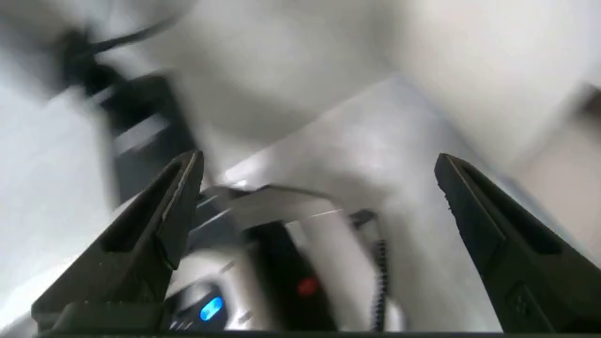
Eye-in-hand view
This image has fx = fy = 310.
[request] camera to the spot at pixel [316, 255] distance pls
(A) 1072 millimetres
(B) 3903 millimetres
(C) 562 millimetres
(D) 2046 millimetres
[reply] (C) 562 millimetres
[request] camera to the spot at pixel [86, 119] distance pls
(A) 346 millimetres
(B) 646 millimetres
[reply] (B) 646 millimetres
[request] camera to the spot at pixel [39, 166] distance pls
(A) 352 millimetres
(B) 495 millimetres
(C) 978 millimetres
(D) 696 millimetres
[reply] (D) 696 millimetres
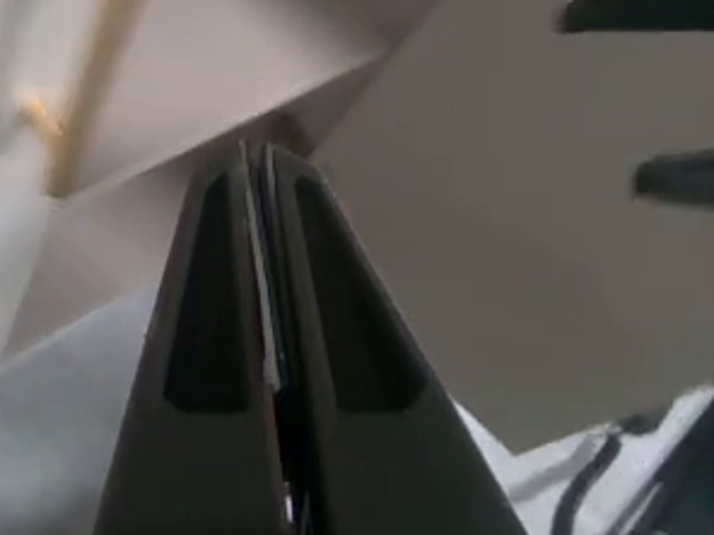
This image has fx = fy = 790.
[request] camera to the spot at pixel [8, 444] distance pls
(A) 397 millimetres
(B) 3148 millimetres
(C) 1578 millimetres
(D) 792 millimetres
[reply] (D) 792 millimetres
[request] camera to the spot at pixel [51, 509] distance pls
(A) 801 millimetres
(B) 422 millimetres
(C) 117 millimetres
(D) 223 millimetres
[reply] (A) 801 millimetres
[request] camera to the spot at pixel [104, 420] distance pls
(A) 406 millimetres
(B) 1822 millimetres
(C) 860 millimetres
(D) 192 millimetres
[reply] (C) 860 millimetres
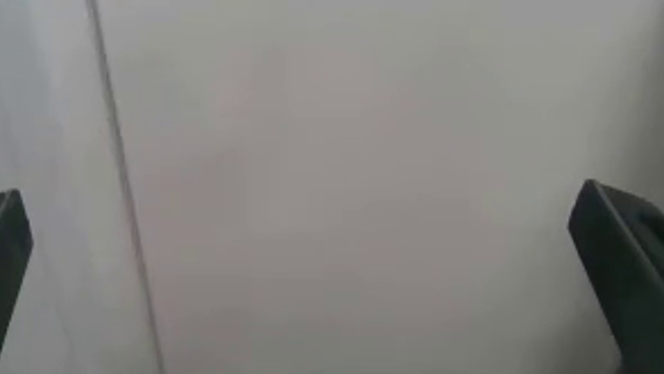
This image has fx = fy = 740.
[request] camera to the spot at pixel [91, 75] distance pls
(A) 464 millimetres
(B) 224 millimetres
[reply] (A) 464 millimetres
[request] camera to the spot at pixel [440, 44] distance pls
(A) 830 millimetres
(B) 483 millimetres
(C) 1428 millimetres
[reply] (B) 483 millimetres
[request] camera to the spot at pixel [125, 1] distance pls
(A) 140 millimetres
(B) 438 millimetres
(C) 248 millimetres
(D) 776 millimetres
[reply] (B) 438 millimetres
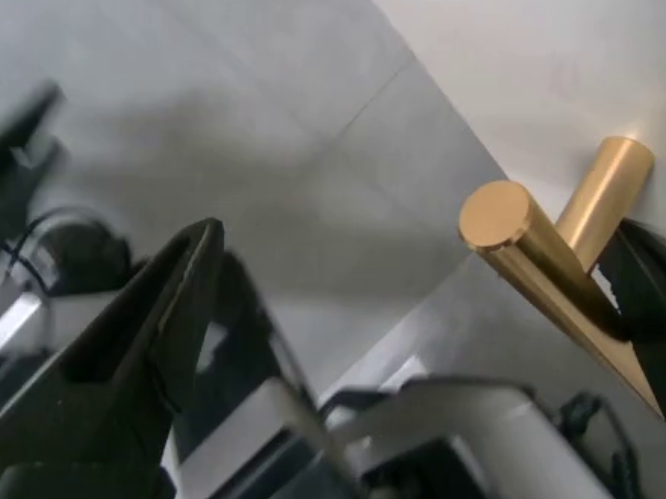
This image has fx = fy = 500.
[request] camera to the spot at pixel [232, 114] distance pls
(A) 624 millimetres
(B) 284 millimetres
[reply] (A) 624 millimetres
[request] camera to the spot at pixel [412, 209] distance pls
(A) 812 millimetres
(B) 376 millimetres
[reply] (A) 812 millimetres
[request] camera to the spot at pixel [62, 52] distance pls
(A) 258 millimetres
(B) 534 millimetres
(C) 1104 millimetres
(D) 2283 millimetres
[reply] (B) 534 millimetres
